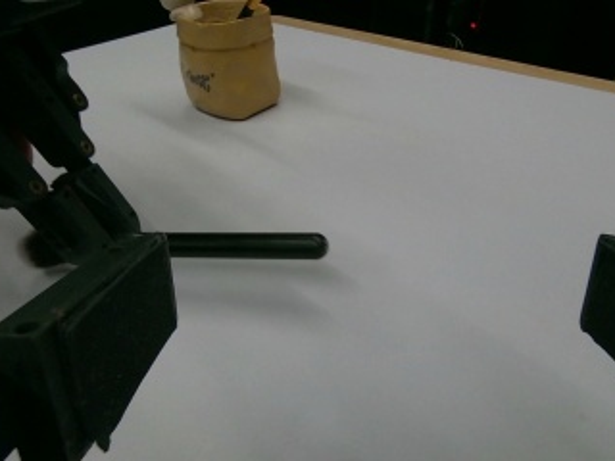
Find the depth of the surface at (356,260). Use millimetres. Close to 213 millimetres.
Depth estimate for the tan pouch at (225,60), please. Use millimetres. I'd estimate 322 millimetres.
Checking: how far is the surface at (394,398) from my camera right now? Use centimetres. 15.4 centimetres, roughly.
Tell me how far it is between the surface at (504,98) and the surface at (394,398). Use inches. Best guess: 11.9 inches.
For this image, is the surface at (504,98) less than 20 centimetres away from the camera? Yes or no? No
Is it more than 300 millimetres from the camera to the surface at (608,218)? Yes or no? No
